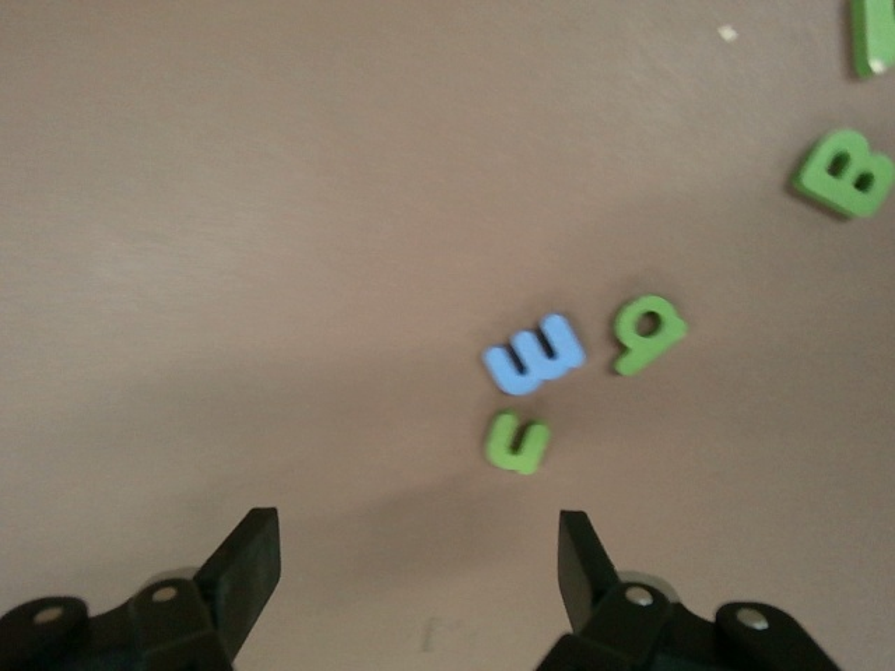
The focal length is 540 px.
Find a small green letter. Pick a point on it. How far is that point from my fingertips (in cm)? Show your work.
Where the fingertips would meet: at (417, 546), depth ~ 16.4 cm
Small green letter: at (518, 442), depth ~ 24.0 cm
Forward = object depth - fingertip depth = 24.0 - 16.4 = 7.6 cm
Right of the fingertips ~ 4.0 cm
Down from the fingertips ~ -1.8 cm
Total distance = sqrt(forward**2 + right**2 + down**2) = sqrt(7.6**2 + 4.0**2 + (-1.8)**2) = 8.8 cm
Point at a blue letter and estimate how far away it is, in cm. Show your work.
Position in the image: (534, 354)
Opposite edges: (492, 379), (574, 334)
Span in pixels = sqrt((574 - 492)**2 + (379 - 334)**2) = 94 px
Actual span ~ 3.9 cm
Distance = focal length * actual span / span in pixels = 540 * 3.9 / 94 = 22.4 cm
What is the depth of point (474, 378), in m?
0.24
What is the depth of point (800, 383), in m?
0.23
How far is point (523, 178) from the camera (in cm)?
21.8
